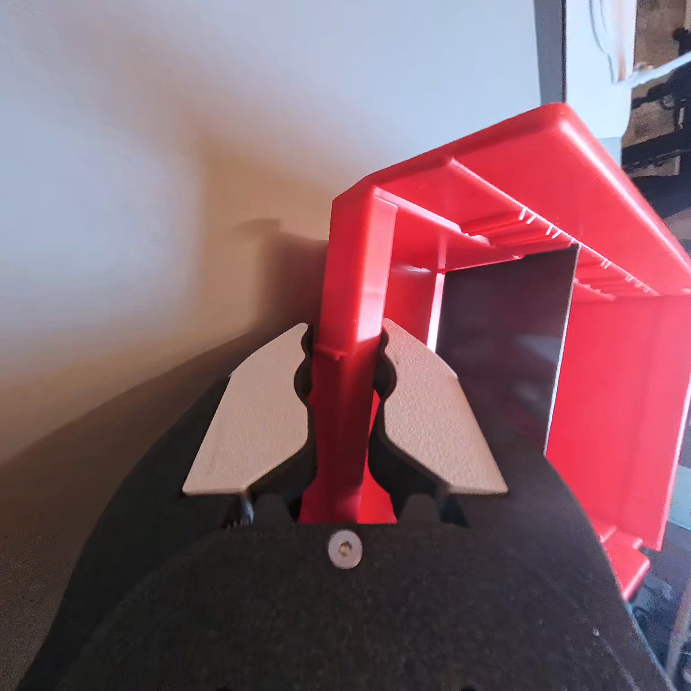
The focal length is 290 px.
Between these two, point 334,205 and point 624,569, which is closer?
point 334,205

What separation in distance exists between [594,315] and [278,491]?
0.325 meters

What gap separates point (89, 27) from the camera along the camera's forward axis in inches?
3.74

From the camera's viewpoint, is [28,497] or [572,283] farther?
[572,283]

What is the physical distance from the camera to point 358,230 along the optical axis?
10.3 cm

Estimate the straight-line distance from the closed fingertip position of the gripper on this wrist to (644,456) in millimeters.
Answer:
290

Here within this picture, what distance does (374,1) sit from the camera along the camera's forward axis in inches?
5.87

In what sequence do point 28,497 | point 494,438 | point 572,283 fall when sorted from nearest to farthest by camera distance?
point 494,438
point 28,497
point 572,283

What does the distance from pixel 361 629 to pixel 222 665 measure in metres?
0.019

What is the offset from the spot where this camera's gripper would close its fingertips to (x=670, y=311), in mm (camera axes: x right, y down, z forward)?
(263, -19, 90)

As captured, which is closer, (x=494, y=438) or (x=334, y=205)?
(x=494, y=438)

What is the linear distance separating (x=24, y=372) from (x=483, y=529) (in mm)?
142

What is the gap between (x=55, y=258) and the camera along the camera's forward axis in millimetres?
97

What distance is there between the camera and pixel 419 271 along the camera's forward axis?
186mm

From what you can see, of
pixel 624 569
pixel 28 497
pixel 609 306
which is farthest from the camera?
pixel 609 306

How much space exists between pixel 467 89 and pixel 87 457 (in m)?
0.291

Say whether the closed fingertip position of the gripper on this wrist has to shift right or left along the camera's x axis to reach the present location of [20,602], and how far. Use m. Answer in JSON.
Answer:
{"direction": "left", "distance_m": 0.115}

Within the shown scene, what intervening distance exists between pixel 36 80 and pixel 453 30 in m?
0.218

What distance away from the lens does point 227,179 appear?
12.3cm

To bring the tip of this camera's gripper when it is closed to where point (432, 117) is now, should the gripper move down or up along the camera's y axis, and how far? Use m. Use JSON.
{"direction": "up", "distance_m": 0.134}

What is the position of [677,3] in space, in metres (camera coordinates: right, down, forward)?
(2.595, -2.677, 2.268)

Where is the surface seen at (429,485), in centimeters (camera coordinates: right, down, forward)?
(1.9, 3.1, 6.4)

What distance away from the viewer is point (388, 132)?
0.539 feet

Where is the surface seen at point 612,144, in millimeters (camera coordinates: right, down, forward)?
(304, -230, 331)

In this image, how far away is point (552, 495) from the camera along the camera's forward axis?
0.061m

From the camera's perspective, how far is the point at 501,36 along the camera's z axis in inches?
8.09

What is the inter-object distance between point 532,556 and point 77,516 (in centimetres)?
14.9
